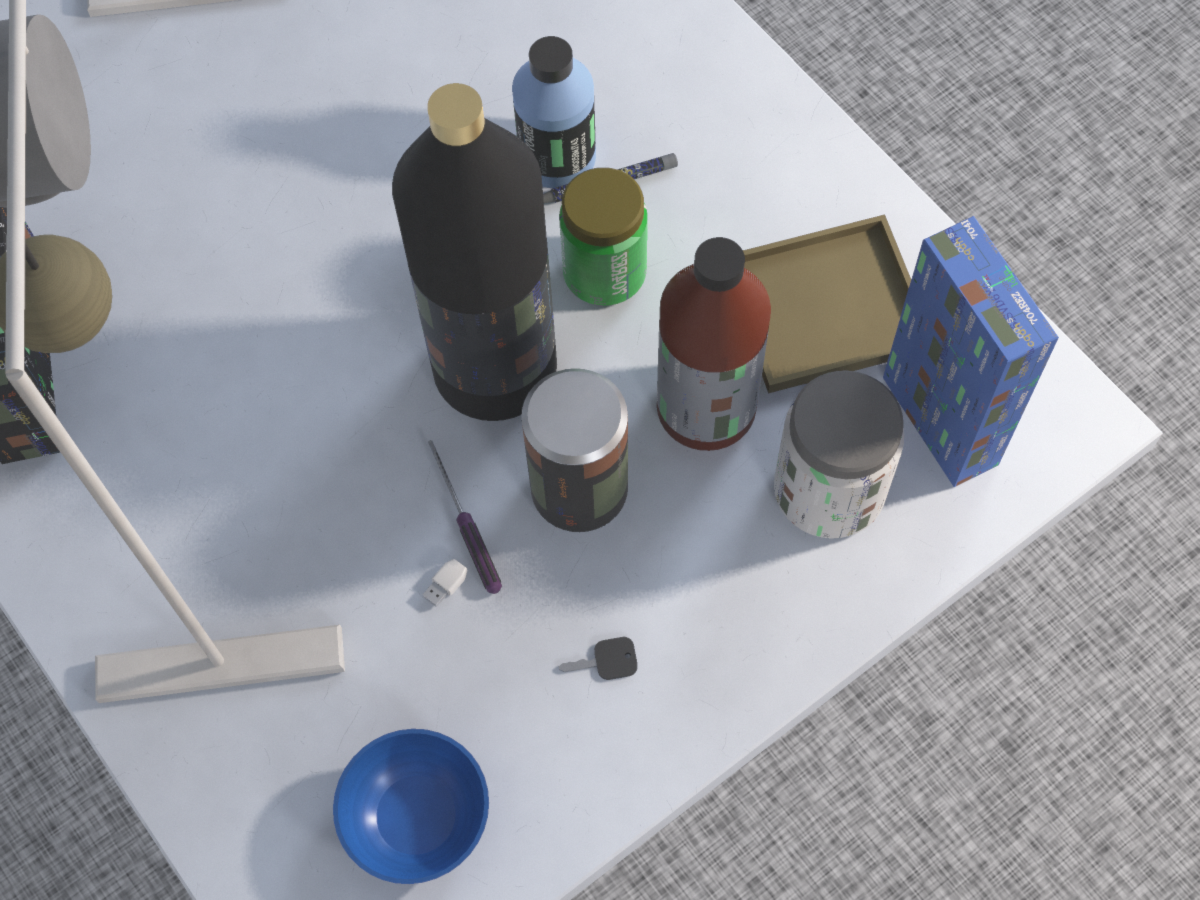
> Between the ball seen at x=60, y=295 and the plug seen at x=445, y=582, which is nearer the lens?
In the comparison between the plug seen at x=445, y=582 and the ball seen at x=60, y=295, the closer to the camera is the ball.
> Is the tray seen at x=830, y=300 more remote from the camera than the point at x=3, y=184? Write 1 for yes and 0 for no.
1
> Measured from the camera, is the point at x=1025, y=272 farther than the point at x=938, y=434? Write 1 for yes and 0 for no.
1
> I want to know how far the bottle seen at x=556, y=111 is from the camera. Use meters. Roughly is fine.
As far as I can tell, the bottle seen at x=556, y=111 is 1.2 m from the camera.
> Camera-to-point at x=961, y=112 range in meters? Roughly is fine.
The point at x=961, y=112 is at a depth of 2.4 m.
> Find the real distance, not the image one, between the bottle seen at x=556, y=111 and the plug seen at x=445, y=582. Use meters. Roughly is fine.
The bottle seen at x=556, y=111 and the plug seen at x=445, y=582 are 0.3 m apart.
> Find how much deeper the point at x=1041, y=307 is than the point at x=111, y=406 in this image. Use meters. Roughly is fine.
In this image, the point at x=1041, y=307 is behind the point at x=111, y=406 by roughly 1.0 m.
